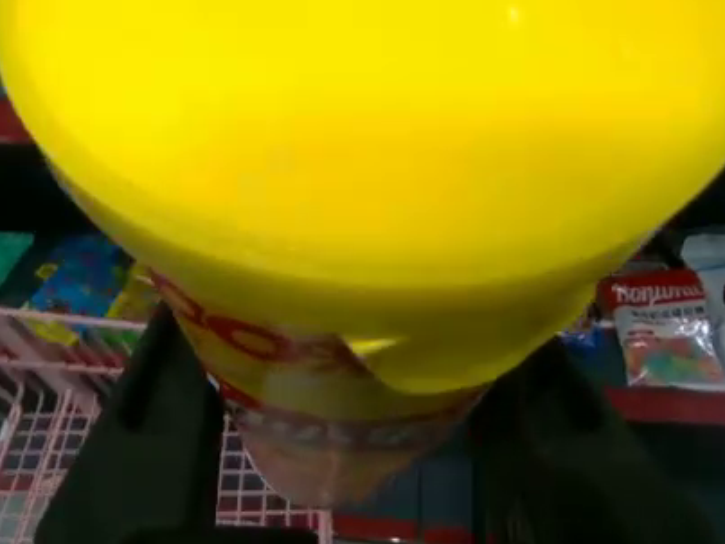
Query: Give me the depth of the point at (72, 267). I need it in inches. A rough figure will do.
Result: 36 in from the camera.
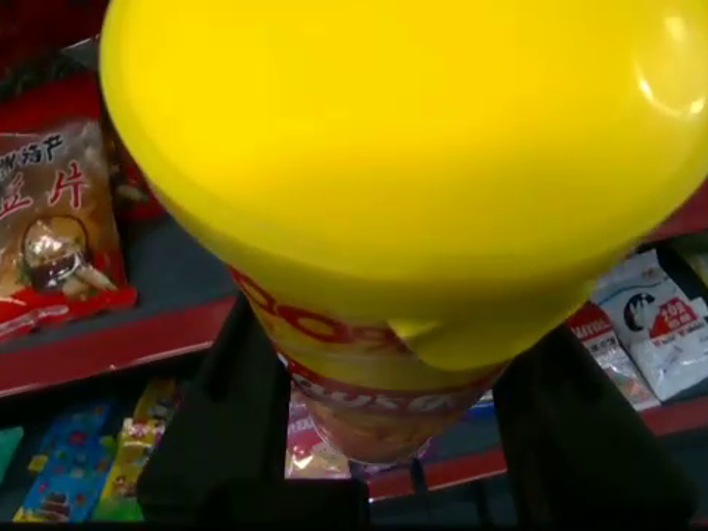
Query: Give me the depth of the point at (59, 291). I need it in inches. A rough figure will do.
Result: 17 in from the camera.
